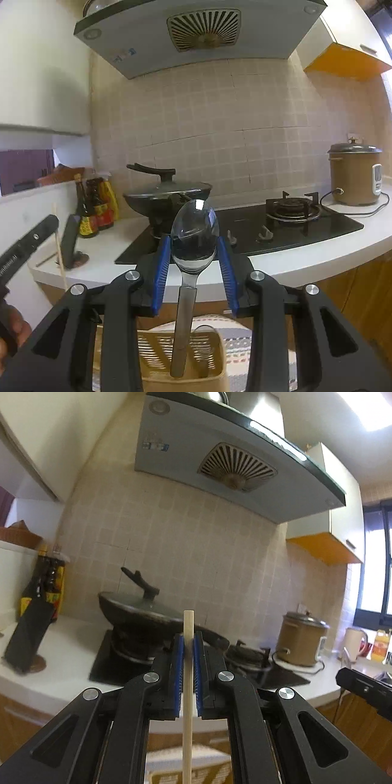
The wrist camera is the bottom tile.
Nearer to camera: the stand near (29, 638), or point (268, 662)? Answer: the stand near (29, 638)
Nearer to camera: point (61, 681), or point (134, 454)? Answer: point (61, 681)
Nearer to camera: point (273, 542), or point (122, 667)? Answer: point (122, 667)
Nearer to camera: point (53, 603), or point (269, 554)? Answer: point (53, 603)
Estimate the distance that separates the stand near (29, 638) and point (268, 662). Answer: 824 mm
